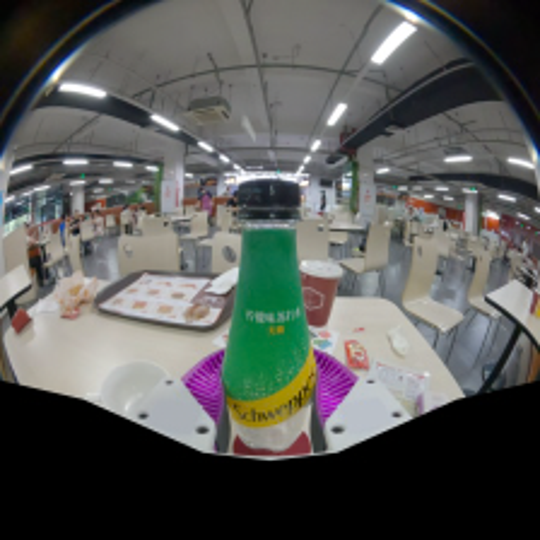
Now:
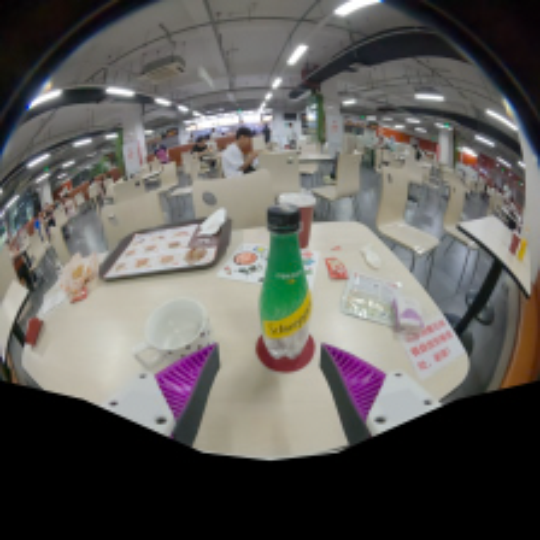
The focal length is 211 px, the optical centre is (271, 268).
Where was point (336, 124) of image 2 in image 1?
[369, 194]
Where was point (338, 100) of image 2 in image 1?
[373, 168]
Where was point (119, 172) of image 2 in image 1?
[153, 207]
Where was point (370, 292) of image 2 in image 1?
[392, 387]
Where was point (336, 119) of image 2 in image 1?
[369, 188]
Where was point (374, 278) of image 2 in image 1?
[400, 368]
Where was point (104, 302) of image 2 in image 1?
[90, 331]
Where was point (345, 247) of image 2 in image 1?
[370, 328]
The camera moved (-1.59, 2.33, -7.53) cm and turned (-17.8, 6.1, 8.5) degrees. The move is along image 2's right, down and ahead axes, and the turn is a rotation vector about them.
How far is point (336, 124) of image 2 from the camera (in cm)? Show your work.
In image 1: (369, 194)
Lens distortion: too large to triangulate
Estimated depth ≈ 514.7 cm
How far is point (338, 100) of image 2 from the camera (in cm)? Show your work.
In image 1: (373, 168)
Lens distortion: too large to triangulate
Estimated depth ≈ 467.0 cm
